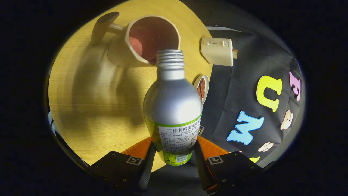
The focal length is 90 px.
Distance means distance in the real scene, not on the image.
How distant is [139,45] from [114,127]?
0.26m

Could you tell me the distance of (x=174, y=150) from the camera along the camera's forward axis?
9.3cm

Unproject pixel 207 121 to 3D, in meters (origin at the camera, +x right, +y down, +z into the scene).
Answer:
(0.274, 0.198, 0.735)

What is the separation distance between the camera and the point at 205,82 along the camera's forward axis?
19.65 inches

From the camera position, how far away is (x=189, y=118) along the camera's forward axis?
78 millimetres

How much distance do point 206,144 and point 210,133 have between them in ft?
2.38

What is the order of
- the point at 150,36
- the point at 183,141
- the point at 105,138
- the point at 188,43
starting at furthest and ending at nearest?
the point at 188,43 > the point at 105,138 > the point at 150,36 > the point at 183,141

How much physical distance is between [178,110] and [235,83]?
731 mm

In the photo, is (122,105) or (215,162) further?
(122,105)

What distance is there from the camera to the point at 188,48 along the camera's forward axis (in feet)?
1.01

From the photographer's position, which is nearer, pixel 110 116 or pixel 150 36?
pixel 150 36

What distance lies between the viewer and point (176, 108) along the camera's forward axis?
2.83 inches

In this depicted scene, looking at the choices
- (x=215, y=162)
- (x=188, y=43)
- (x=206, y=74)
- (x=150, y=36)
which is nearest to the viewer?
(x=215, y=162)

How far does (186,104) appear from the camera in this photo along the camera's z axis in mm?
74

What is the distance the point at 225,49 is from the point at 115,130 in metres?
0.54

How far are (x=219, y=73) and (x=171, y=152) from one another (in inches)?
29.61

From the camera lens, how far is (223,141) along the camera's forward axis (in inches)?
25.98

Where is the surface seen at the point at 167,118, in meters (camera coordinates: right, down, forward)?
(-0.007, 0.015, 0.072)

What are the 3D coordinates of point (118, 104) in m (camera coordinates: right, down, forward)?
(-0.147, 0.010, 0.191)

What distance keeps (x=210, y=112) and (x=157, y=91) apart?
0.72m

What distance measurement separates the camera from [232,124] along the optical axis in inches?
24.47

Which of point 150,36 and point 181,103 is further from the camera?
point 150,36

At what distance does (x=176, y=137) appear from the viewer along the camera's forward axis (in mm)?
83
